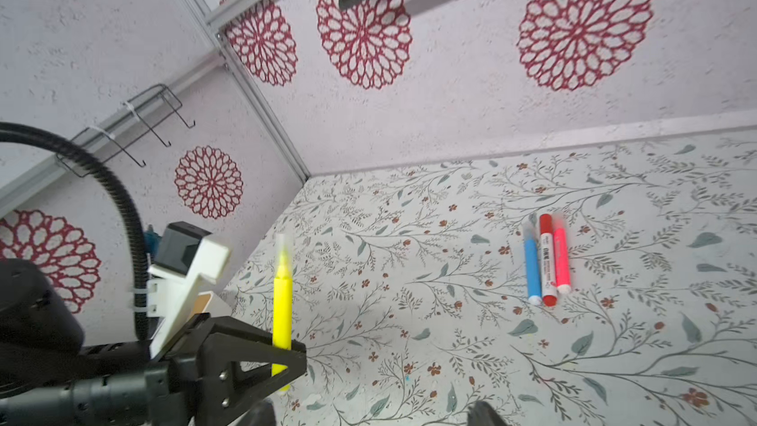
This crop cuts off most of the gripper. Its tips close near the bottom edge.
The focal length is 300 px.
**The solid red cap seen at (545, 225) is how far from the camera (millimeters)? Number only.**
443

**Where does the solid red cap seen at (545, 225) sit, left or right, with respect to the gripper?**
right

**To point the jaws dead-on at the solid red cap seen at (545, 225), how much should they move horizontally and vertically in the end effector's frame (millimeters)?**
right 258, down 86

